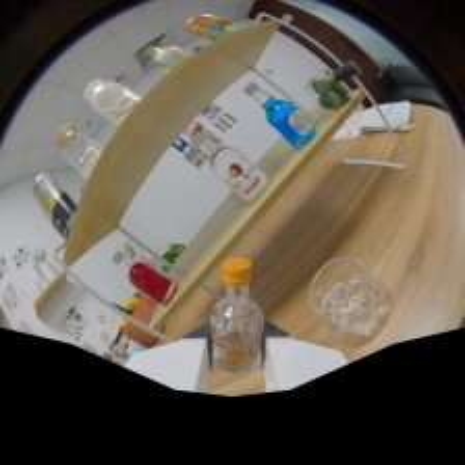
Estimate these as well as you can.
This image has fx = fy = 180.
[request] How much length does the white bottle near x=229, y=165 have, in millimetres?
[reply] Approx. 64 mm
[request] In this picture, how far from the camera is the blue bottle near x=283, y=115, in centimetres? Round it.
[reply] Approx. 16 cm
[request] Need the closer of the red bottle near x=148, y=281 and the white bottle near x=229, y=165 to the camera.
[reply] The white bottle
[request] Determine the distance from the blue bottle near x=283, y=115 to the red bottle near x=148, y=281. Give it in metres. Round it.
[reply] Approx. 0.26 m
